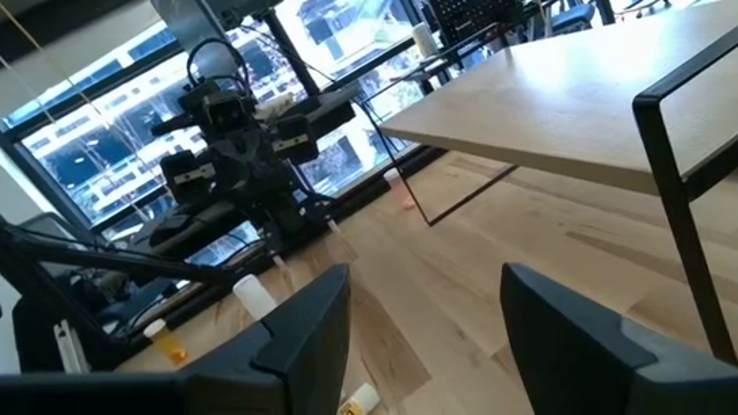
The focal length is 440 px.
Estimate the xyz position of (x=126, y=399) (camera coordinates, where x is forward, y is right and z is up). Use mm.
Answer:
(36, -19, -15)

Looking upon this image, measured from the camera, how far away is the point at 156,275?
2.308 ft

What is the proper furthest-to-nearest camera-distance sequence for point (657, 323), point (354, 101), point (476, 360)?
point (354, 101)
point (476, 360)
point (657, 323)

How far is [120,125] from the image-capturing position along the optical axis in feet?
10.317

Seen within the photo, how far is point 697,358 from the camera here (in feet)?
0.194

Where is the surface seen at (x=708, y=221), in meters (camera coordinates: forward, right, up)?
(0.331, 0.270, -0.011)

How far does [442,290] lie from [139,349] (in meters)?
0.548

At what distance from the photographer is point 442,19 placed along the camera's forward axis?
7.402 feet

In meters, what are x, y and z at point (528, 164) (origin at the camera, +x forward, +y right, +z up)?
(0.241, 0.089, 0.024)

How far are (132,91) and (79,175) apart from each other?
72.9cm

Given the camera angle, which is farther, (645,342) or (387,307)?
(387,307)

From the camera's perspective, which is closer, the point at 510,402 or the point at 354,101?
the point at 510,402

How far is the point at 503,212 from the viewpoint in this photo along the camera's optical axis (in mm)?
504

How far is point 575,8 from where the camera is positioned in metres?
3.012

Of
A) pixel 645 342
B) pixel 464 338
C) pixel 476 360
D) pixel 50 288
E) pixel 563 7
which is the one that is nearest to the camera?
pixel 645 342

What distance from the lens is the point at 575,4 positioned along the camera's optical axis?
302.1cm

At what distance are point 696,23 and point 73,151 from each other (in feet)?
12.125

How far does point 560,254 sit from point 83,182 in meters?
3.613

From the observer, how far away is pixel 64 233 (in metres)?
2.488

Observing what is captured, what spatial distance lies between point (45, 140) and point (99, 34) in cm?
83.5

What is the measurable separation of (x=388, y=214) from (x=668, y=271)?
1.355 ft

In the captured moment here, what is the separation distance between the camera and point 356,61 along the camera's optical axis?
3.627 metres
